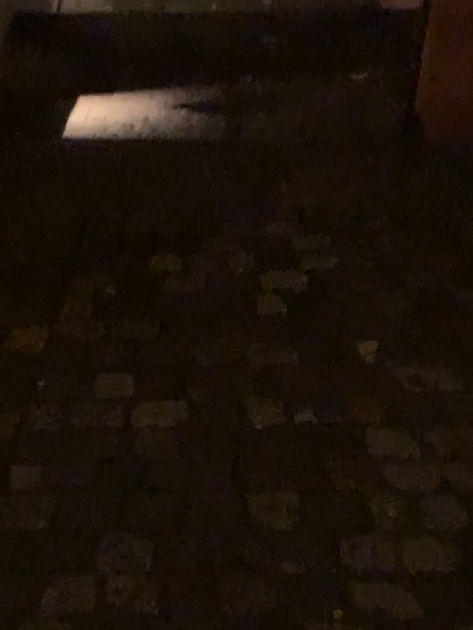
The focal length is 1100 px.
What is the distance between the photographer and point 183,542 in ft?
5.85

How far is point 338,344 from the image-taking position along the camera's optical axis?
91.9 inches

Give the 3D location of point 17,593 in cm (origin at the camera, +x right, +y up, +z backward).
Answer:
(-33, -42, -167)

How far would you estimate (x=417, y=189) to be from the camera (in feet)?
10.0

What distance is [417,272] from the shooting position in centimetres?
263

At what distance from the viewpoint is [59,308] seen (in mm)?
2426

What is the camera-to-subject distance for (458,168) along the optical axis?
3204mm

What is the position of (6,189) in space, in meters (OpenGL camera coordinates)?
(-0.64, 0.35, -3.00)

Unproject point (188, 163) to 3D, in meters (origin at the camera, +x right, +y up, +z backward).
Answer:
(-0.14, 0.44, -3.16)

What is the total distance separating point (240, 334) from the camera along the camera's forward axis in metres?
2.36

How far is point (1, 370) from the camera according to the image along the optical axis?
220cm

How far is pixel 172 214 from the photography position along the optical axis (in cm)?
286
